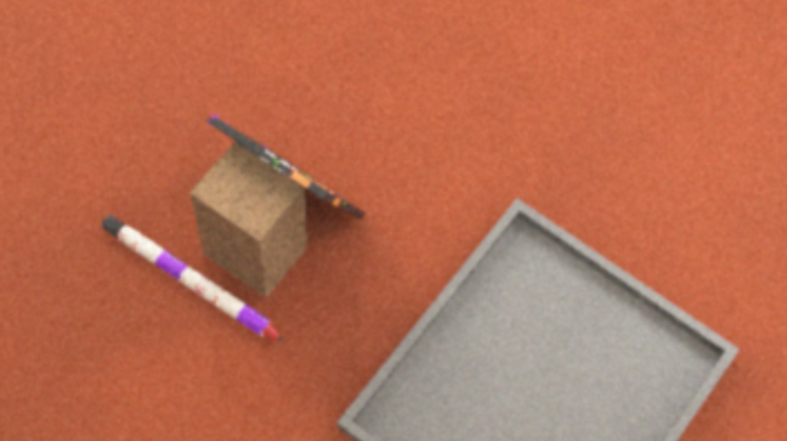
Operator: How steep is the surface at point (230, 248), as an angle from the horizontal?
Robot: 90 deg
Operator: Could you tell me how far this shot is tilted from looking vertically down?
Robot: 24 deg
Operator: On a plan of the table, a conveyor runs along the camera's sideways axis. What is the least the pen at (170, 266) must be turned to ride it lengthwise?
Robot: 34 deg
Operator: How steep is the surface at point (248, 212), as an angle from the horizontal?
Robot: 1 deg
